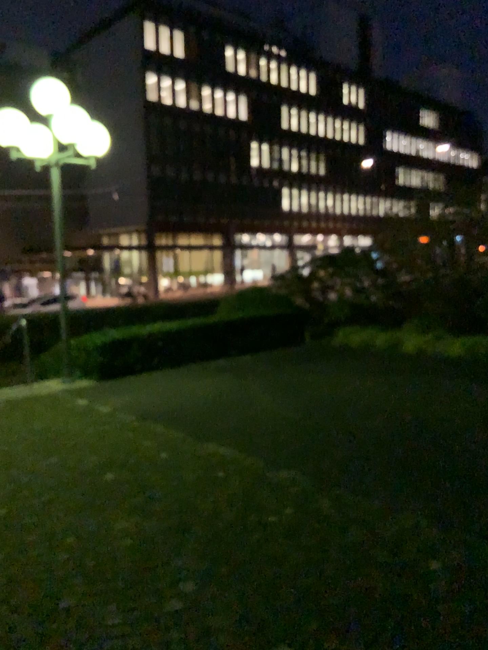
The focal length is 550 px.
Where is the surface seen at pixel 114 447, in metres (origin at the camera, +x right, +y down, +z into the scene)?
(-1.14, 1.14, 4.89)

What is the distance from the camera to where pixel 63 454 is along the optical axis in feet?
15.5

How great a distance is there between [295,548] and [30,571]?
1410 millimetres

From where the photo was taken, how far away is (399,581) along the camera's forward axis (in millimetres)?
2691

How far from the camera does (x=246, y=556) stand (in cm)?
297

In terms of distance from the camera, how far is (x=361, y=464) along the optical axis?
4.28 m

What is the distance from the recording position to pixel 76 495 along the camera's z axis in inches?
152

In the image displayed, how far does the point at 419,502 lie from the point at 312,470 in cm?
88

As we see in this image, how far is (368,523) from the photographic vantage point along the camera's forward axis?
3.31m

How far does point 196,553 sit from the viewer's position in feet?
9.90

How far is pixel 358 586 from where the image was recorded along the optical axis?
2.66 metres

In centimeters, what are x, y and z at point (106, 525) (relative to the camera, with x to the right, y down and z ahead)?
(-83, 127, 337)

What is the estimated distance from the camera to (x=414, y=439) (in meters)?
4.82

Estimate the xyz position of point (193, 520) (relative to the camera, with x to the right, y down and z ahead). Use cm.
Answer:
(-31, 126, 342)
